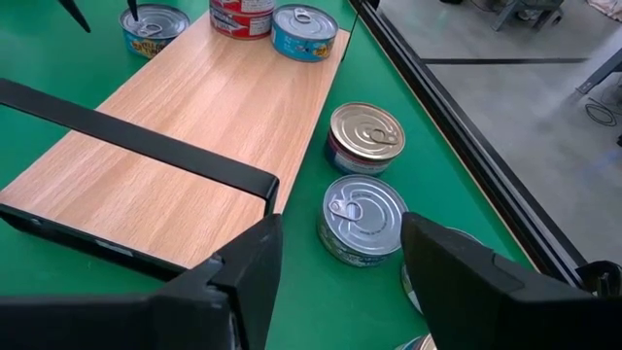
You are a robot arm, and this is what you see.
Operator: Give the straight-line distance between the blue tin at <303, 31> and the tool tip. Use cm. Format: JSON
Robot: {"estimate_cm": 34.3}
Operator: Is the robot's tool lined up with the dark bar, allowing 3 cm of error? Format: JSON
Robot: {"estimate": false}
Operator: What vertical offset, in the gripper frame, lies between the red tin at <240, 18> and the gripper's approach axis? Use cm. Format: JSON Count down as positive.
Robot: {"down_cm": -10.0}
